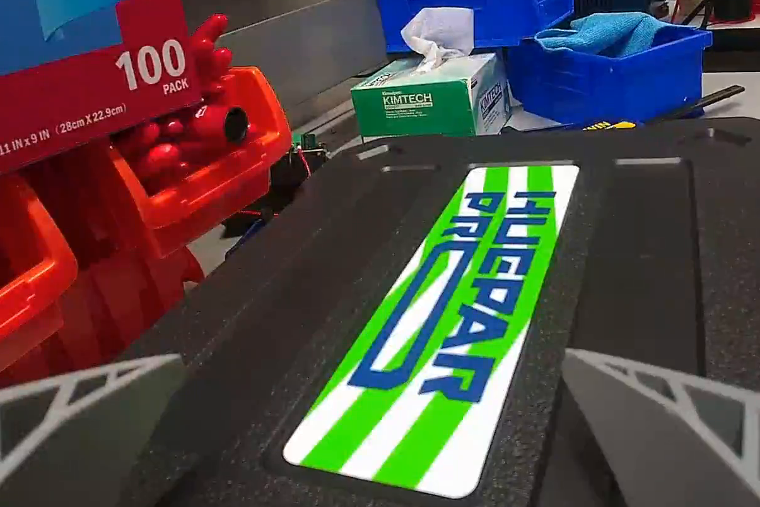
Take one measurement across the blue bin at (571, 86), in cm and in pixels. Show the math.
Physical span ≈ 18.2 cm
Edges: (512, 90), (702, 68)
Span in the image = √((702 - 512)² + (90 - 68)²) = 191 px
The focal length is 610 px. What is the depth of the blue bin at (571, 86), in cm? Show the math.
Depth = focal length · physical span / span in the image = 610 · 18.2 / 191 = 58.1 cm
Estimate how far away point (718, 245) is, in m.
0.16
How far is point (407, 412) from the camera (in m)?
0.12
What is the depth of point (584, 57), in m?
0.53
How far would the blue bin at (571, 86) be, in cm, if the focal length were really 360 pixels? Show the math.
Depth = focal length · physical span / span in the image = 360 · 18.2 / 191 = 34.3 cm
